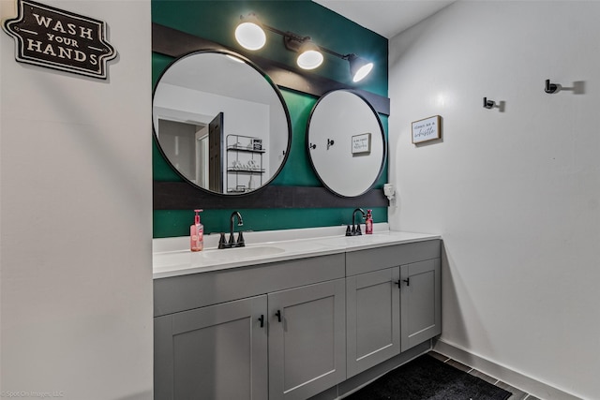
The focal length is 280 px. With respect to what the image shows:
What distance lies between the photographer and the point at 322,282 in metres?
1.59

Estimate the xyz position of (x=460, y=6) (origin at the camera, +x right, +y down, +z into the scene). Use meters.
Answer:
(1.22, -1.47, 2.15)

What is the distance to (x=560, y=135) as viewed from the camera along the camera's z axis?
5.41 ft

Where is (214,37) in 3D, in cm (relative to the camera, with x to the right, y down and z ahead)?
(-55, -103, 180)

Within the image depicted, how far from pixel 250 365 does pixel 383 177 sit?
197cm

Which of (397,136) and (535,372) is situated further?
(397,136)

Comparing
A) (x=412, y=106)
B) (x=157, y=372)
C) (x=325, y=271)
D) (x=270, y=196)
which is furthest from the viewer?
(x=412, y=106)

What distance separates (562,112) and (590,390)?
5.07 feet

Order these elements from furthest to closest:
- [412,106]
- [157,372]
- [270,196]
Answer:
1. [412,106]
2. [270,196]
3. [157,372]

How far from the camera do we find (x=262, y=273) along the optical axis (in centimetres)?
139

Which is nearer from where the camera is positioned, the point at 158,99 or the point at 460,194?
the point at 158,99

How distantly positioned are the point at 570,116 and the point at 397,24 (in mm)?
1538

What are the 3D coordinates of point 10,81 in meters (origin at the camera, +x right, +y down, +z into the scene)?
(-0.70, -0.29, 0.68)

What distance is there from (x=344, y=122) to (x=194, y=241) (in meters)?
1.55

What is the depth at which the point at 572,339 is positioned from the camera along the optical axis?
1600 mm

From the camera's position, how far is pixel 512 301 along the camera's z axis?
1.85 m

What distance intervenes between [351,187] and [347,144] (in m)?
0.38

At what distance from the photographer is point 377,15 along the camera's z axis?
237 cm

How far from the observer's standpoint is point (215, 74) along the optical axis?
1793mm

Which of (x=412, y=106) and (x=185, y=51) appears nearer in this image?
(x=185, y=51)

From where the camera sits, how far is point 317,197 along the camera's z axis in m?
2.24

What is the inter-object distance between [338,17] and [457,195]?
5.74 ft

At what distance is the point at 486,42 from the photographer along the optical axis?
6.56 feet
